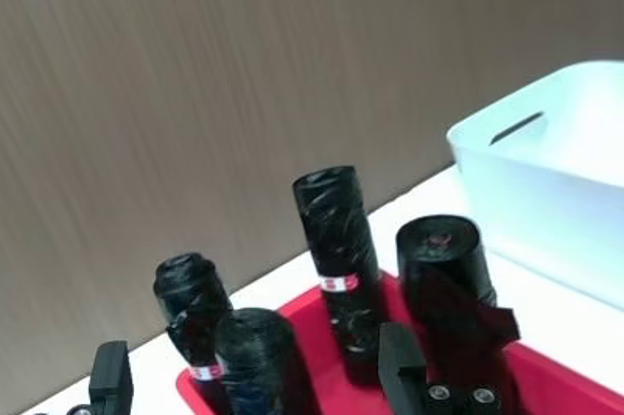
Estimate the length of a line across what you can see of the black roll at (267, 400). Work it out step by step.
Actual size ≈ 4.0 cm
Endpoints: (236, 411), (311, 386)
Size in the image = √((311 - 236)² + (411 - 386)²) = 79 px
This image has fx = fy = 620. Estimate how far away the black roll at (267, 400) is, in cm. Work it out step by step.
Distance from the camera = focal length · actual size / size in the image = 620 · 4.0 / 79 = 31.4 cm
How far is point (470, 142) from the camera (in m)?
0.558
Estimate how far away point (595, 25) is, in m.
0.797
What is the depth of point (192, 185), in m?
0.592
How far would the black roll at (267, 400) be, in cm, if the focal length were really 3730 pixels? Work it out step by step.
Distance from the camera = focal length · actual size / size in the image = 3730 · 4.0 / 79 = 188.9 cm
